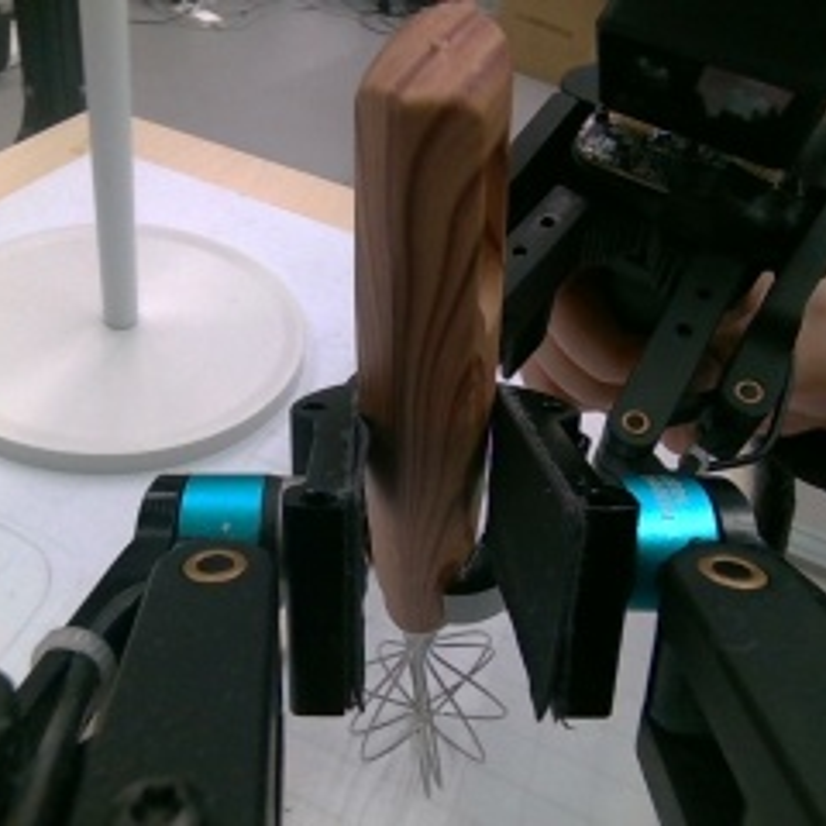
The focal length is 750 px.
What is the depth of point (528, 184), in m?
0.18
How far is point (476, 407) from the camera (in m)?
0.10
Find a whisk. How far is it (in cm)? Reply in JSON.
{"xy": [431, 101], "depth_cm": 7.4}
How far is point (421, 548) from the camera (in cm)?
10.6
